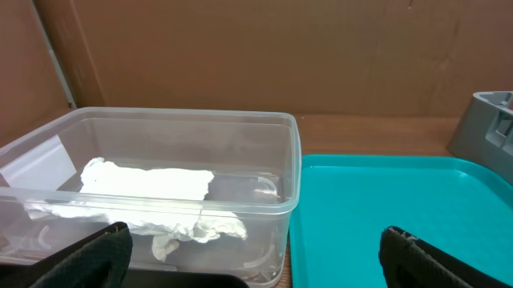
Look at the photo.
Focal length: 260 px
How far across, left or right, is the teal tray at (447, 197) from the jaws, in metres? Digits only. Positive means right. +0.259
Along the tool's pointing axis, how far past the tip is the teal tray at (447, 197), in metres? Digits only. 0.213
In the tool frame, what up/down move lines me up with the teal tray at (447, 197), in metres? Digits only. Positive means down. +0.146
